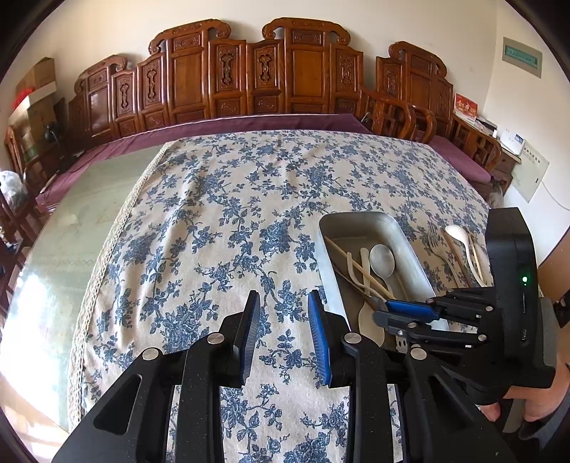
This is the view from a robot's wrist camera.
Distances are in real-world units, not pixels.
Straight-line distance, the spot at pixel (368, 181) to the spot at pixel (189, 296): 41.9 centimetres.
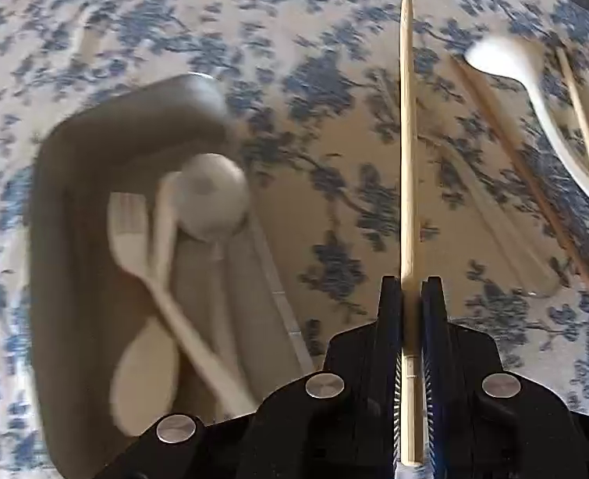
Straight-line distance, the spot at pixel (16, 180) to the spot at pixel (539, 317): 36.3 centimetres.
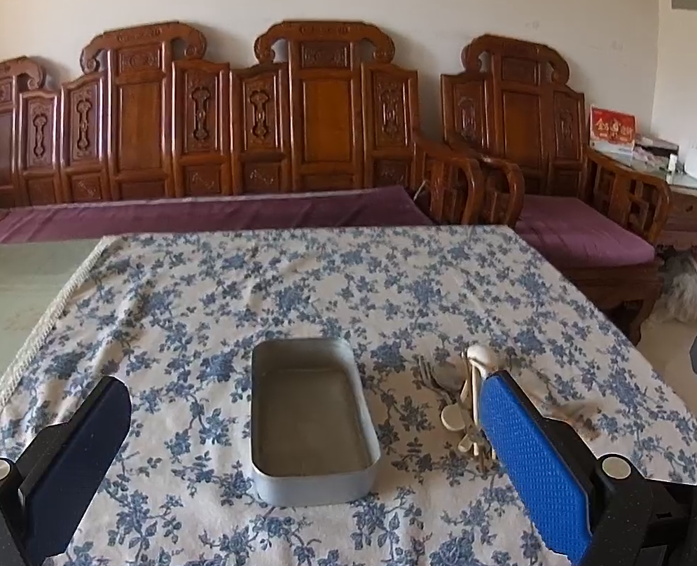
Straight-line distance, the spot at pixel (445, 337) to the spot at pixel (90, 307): 58.7 centimetres.
